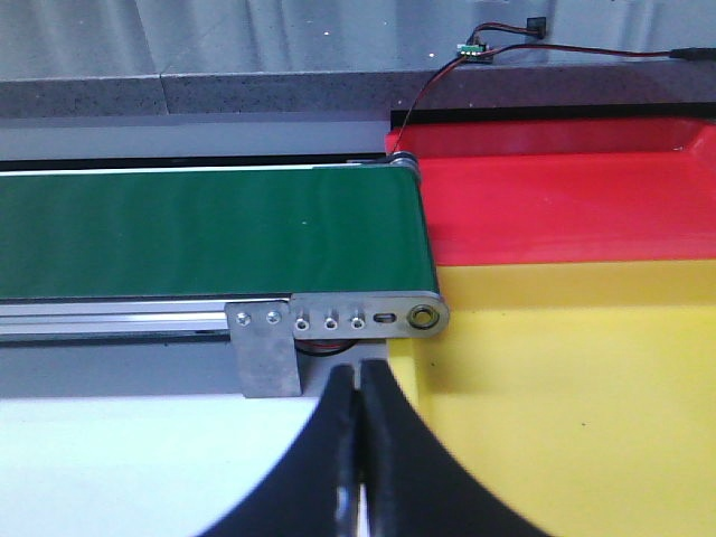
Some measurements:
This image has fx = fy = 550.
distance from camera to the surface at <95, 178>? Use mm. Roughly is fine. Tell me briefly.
The distance between the lens and the surface at <95, 178> is 400 millimetres.
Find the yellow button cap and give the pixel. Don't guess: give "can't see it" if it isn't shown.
can't see it
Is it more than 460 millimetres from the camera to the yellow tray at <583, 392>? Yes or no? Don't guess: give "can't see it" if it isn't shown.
No.
